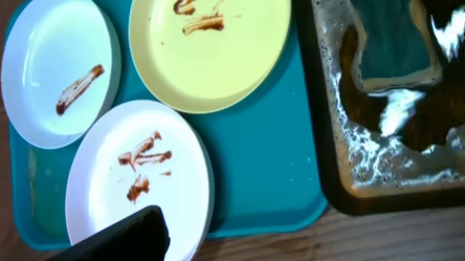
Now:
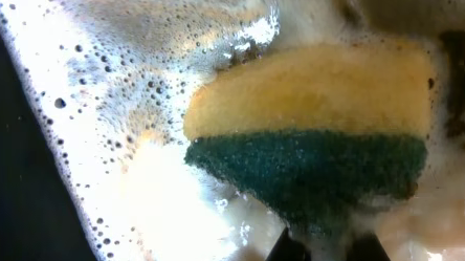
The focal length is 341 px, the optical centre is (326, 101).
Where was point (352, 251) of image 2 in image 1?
on the gripper
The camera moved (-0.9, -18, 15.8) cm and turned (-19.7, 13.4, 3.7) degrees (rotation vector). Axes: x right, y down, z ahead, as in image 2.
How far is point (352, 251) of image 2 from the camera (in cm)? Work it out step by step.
Same point in image 1: it moves with the camera, so can't triangulate
Depth by eye ≈ 6.8 cm
